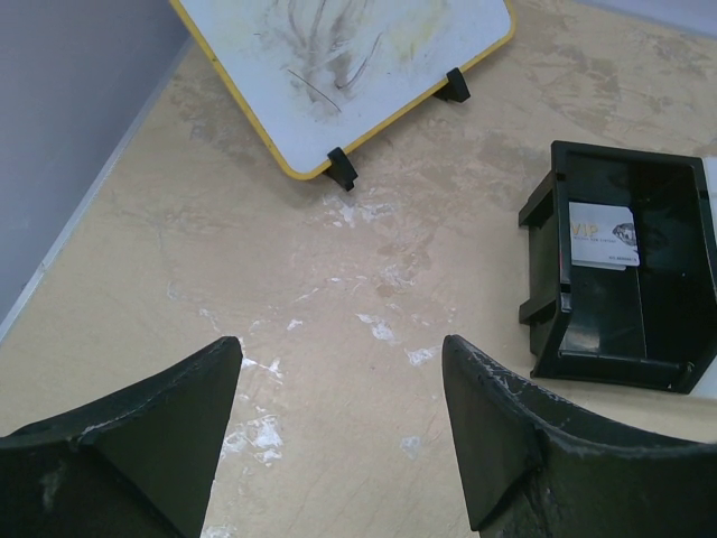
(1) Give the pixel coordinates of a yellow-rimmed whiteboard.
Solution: (347, 56)
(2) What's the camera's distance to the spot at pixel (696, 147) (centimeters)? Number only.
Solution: 44
